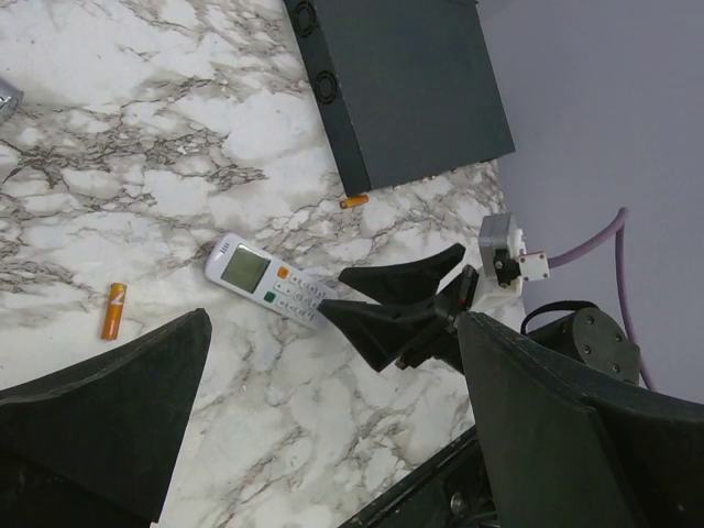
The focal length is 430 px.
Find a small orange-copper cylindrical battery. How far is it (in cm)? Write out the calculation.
Location: (118, 290)
Opposite edges: (108, 338), (120, 282)
Size in pixels = √((120 - 108)² + (338 - 282)²) = 57 px
Actual size ≈ 4.3 cm
Distance from the camera = focal length × actual size / size in pixels = 430 × 4.3 / 57 = 32.4 cm
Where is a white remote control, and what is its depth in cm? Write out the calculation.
Location: (238, 266)
Opposite edges: (260, 304), (282, 260)
Size in pixels = √((282 - 260)² + (304 - 260)²) = 49 px
Actual size ≈ 4.8 cm
Distance from the camera = focal length × actual size / size in pixels = 430 × 4.8 / 49 = 42.1 cm
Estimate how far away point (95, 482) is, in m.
0.082
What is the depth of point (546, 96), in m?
0.797
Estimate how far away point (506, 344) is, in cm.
10.8
